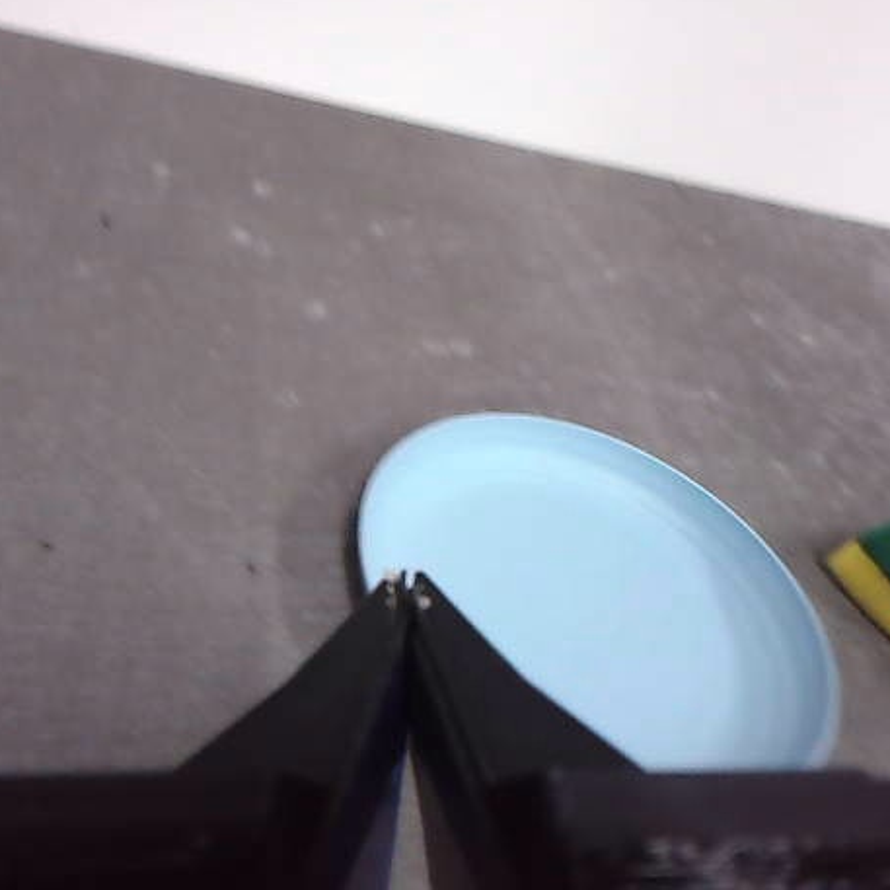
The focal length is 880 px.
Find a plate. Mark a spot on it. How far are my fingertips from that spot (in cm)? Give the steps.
Where the fingertips would meet: at (405, 602), depth ~ 13.3 cm
Plate: at (628, 593), depth ~ 38.6 cm
Forward = object depth - fingertip depth = 38.6 - 13.3 = 25.3 cm
Right of the fingertips ~ 9.7 cm
Down from the fingertips ~ 4.7 cm
Straight-line distance = sqrt(forward**2 + right**2 + down**2) = sqrt(25.3**2 + 9.7**2 + 4.7**2) = 27.5 cm
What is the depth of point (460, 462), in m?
0.405
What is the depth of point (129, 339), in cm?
42.7
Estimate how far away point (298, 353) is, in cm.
46.1
